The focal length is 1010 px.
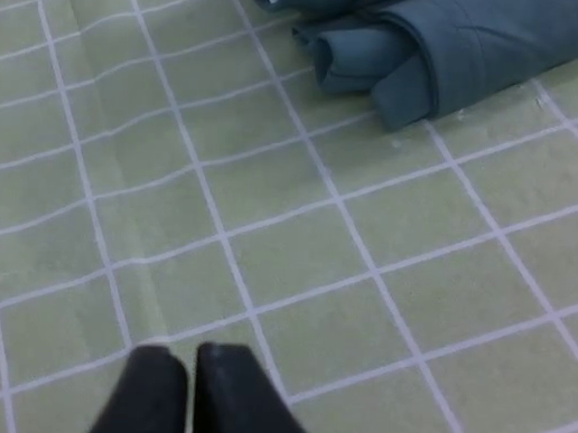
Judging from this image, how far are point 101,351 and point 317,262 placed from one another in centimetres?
8.7

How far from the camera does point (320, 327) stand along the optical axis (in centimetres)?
36.4

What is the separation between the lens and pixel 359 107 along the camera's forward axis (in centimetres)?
43.3

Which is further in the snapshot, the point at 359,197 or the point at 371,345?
the point at 359,197

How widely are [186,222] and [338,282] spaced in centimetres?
6.8

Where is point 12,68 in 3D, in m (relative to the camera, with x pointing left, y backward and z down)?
(0.134, -0.479, -0.072)

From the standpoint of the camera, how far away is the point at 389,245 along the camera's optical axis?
38.4cm

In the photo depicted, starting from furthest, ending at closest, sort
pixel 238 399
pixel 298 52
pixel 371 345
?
pixel 298 52 > pixel 371 345 > pixel 238 399

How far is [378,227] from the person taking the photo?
39.0 centimetres

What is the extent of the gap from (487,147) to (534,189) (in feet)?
0.091

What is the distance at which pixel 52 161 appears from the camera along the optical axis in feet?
1.424

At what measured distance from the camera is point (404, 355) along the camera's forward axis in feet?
1.162

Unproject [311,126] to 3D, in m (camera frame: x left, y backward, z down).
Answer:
(-0.010, -0.429, -0.038)

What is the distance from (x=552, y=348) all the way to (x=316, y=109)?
0.474ft

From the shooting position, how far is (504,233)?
1.255 ft

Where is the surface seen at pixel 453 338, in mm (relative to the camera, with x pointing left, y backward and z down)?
(-55, -356, 41)

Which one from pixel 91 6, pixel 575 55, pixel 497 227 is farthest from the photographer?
pixel 91 6

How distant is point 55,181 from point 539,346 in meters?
0.205

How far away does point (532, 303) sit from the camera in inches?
14.27

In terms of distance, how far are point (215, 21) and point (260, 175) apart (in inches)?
4.15

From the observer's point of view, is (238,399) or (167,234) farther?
(167,234)

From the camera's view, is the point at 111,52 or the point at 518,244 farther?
the point at 111,52

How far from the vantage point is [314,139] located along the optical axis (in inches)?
16.71
